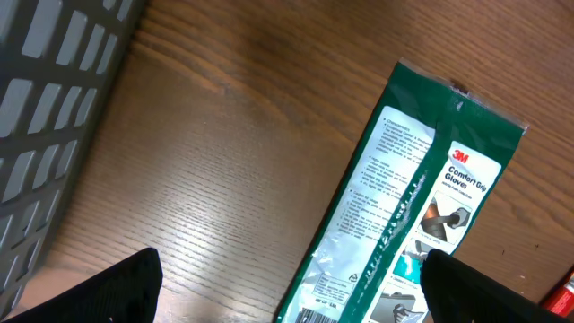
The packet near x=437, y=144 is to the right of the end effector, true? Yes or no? yes
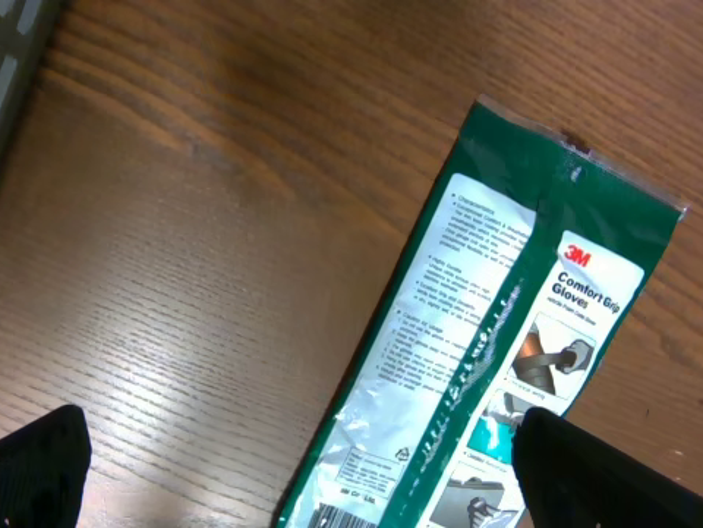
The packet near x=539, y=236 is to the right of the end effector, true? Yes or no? yes
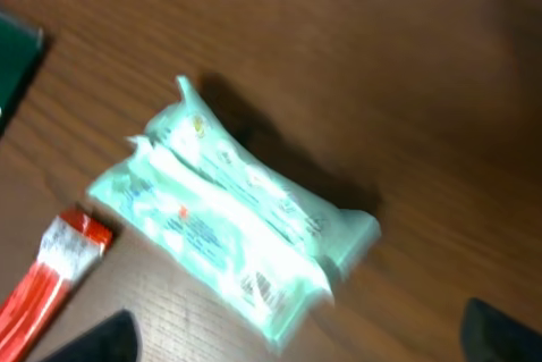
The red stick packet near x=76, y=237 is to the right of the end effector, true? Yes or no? no
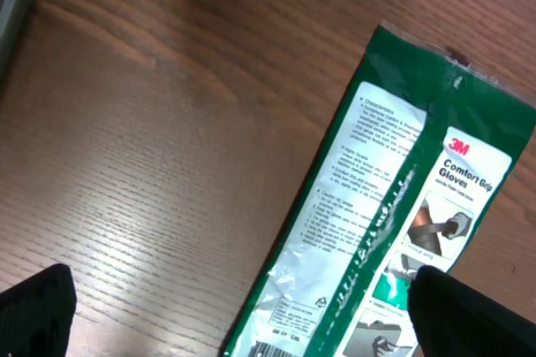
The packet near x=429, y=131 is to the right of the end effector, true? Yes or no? yes
